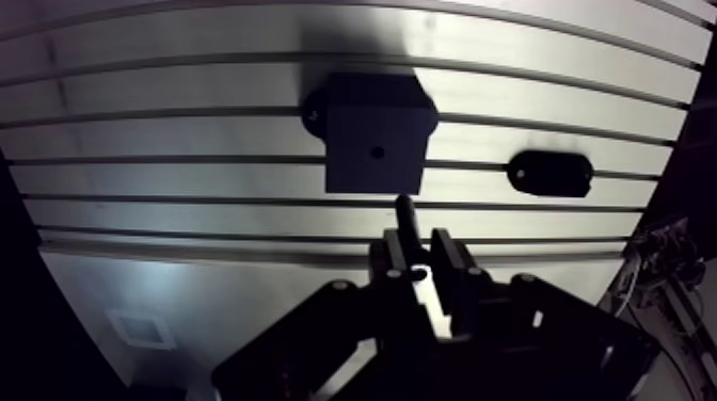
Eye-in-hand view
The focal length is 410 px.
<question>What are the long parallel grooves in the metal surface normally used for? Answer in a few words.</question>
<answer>Bolting down fixtures and parts</answer>
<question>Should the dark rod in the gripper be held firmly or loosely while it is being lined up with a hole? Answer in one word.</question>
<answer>Firmly</answer>
<question>What's the depth of the spot at x=302, y=48 in this frame?</question>
<answer>31.4 centimetres.</answer>
<question>The bolt at x=405, y=213 vs the spot at x=527, y=254: is the first one farther from the camera? Write 1 for yes and 0 for no.</question>
<answer>0</answer>
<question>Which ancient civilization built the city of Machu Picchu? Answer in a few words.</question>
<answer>The Inca</answer>
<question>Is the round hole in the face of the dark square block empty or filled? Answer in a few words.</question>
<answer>It looks empty</answer>
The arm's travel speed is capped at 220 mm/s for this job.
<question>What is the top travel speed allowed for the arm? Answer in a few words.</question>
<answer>220 mm/s</answer>
